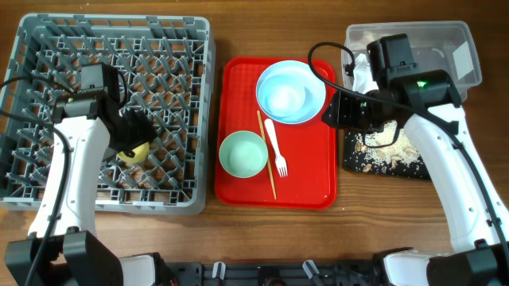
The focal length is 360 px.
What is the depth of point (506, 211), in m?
0.410
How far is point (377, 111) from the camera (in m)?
0.583
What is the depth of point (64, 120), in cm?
50.7
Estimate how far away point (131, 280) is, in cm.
57.6
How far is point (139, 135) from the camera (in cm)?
70.8
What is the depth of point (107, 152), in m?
0.695
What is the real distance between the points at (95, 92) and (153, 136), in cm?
20.5
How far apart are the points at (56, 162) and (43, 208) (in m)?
0.065
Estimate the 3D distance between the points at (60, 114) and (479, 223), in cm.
55.3
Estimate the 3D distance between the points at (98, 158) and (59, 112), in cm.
8.8
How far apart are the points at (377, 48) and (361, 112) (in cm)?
10.9
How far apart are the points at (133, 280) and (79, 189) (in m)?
0.217
